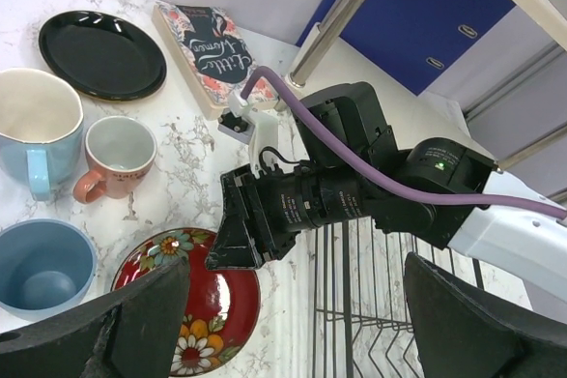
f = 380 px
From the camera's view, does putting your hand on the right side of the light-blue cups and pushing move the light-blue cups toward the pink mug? No
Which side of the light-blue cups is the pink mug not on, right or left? Left
